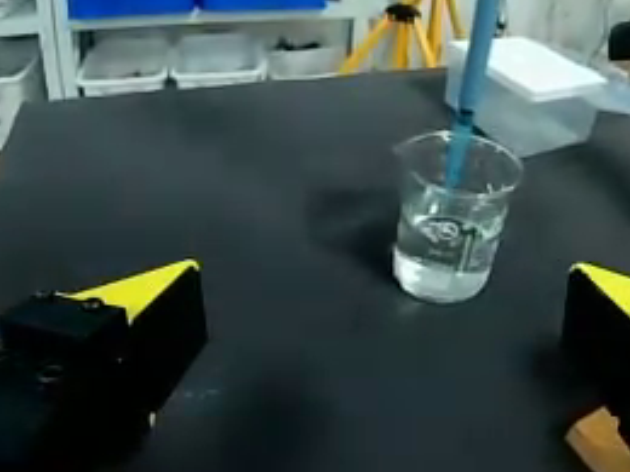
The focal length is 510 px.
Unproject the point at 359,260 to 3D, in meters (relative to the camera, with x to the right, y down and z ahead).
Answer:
(0.027, 0.015, 0.320)

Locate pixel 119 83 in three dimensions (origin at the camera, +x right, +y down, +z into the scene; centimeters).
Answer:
(-64.1, -45.2, 151.7)

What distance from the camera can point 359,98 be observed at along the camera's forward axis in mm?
499

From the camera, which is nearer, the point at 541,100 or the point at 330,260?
the point at 330,260

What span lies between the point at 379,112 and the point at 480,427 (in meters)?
0.327

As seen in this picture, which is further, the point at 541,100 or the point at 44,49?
the point at 44,49

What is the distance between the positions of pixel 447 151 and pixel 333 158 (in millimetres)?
153

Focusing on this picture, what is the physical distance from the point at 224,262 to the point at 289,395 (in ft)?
0.338

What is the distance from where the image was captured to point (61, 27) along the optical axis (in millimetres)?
1397

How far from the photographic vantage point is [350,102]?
0.491 m

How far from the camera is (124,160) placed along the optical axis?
39.5cm

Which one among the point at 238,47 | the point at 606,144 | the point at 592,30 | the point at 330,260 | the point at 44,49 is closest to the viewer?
the point at 330,260

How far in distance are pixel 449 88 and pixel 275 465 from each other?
0.400m

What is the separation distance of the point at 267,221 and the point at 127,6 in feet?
4.373

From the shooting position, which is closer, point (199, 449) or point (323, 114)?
point (199, 449)

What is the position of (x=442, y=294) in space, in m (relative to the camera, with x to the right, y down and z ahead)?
(0.071, 0.035, 0.286)

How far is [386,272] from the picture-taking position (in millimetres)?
312

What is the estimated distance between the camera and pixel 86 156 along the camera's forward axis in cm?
39.6

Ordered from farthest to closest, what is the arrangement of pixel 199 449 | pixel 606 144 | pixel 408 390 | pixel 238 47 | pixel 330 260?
pixel 238 47 → pixel 606 144 → pixel 330 260 → pixel 408 390 → pixel 199 449

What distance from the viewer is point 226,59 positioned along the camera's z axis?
5.723 feet

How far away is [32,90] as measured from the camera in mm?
1562

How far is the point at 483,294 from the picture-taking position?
0.296 m

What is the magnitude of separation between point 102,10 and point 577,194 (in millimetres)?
1463
